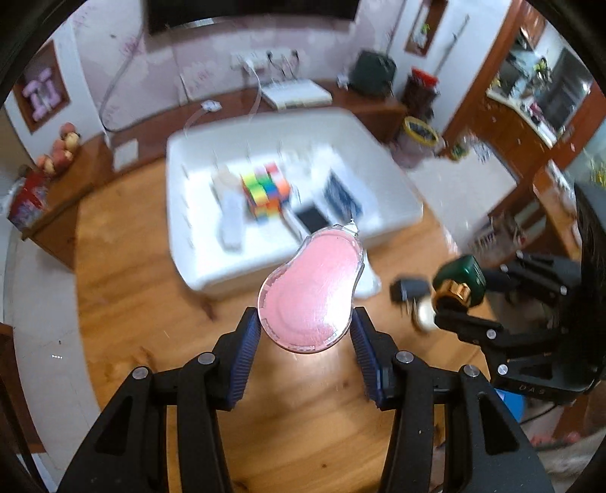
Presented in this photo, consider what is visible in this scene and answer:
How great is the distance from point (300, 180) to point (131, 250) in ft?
0.974

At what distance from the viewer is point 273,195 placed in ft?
0.951

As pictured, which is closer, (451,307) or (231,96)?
(451,307)

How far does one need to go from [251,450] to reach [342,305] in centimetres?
23.7

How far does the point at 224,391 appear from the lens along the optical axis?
69mm

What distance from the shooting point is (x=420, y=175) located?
1.434 m

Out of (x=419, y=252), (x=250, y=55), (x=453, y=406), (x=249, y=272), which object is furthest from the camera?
(x=250, y=55)

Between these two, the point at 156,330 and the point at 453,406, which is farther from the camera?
the point at 156,330

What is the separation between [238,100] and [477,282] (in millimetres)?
1233

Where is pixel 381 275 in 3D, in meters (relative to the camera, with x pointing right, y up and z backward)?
(0.112, -0.032, -0.323)

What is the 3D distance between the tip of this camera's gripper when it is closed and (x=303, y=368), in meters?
0.161

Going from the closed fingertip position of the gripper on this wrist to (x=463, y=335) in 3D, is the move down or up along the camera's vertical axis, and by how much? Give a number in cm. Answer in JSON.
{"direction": "down", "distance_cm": 2.3}

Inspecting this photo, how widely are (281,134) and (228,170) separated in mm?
111

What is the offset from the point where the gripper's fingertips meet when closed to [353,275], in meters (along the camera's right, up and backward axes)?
(0.027, 0.023, 0.007)

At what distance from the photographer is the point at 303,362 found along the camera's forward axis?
0.258 meters

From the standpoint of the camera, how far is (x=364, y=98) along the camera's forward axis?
3.748ft

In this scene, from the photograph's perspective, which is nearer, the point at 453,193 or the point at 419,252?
the point at 419,252

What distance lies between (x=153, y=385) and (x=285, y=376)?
0.684 ft

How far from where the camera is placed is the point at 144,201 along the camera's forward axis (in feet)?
1.056

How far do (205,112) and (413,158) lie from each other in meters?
1.265

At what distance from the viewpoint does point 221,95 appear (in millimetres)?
976

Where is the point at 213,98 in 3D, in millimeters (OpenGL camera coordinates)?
(-480, 821, -962)

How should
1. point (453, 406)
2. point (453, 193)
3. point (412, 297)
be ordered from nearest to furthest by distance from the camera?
point (453, 406) < point (412, 297) < point (453, 193)

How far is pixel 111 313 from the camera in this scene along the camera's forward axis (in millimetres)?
238

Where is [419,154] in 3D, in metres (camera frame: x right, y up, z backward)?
(0.738, 0.637, -1.265)

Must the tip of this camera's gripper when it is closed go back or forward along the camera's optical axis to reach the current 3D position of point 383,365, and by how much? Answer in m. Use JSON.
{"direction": "back", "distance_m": 0.047}

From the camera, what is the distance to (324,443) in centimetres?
21.3
